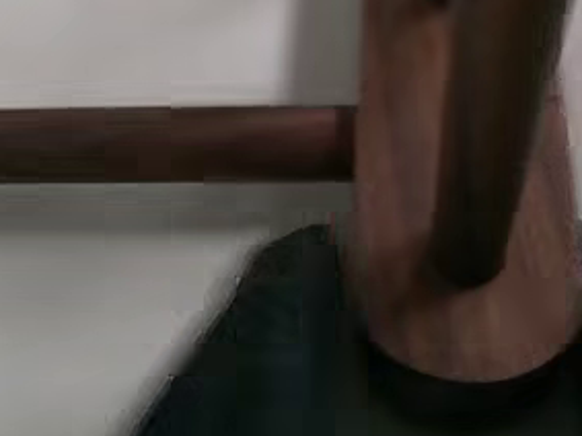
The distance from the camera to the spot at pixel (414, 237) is 8.4 cm.
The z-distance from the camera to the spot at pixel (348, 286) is 9.0 cm.
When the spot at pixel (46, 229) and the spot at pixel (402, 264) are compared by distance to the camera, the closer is the spot at pixel (402, 264).
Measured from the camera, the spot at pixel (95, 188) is 11.1 cm away.
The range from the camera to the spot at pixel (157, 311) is 10.2 cm.
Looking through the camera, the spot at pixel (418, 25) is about 9.7 cm away.
